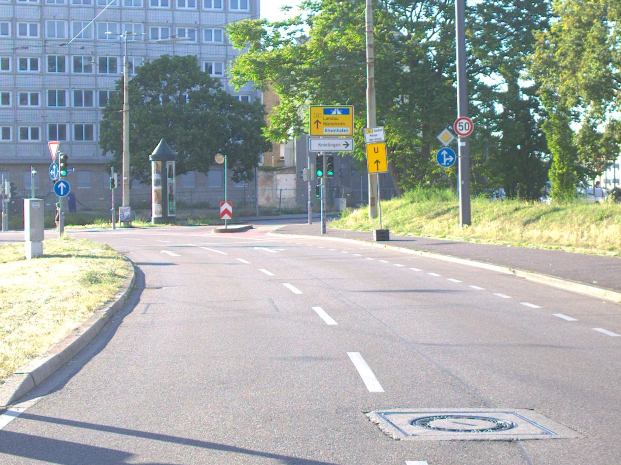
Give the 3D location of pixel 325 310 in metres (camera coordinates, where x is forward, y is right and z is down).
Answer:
(20.41, 0.20, 1.05)

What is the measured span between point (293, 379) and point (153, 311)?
8307 millimetres

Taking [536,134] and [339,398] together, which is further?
[536,134]

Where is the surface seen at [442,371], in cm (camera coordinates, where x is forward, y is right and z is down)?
(1321, 116, 122)

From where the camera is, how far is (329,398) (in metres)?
11.5

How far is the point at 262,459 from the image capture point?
29.0ft

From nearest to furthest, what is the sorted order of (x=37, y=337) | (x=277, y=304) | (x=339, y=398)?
1. (x=339, y=398)
2. (x=37, y=337)
3. (x=277, y=304)

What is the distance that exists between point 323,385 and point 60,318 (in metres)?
7.18

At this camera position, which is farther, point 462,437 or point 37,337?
point 37,337

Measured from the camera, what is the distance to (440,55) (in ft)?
251

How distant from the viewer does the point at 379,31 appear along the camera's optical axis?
74.7 metres

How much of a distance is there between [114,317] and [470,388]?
24.4 feet

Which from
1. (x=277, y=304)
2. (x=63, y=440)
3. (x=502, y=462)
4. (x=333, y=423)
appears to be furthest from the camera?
(x=277, y=304)

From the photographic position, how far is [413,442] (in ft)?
30.9

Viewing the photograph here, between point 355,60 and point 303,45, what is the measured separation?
3272mm

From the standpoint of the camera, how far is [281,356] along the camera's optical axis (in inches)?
573

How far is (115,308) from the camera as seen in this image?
20.2 m

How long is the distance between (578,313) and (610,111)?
3050 cm

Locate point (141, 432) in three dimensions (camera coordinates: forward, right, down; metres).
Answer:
(9.80, -1.11, 1.31)

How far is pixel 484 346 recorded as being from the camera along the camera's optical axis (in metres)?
15.4

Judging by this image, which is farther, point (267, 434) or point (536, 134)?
point (536, 134)

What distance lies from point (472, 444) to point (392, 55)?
2619 inches

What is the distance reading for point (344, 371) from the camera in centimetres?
1328
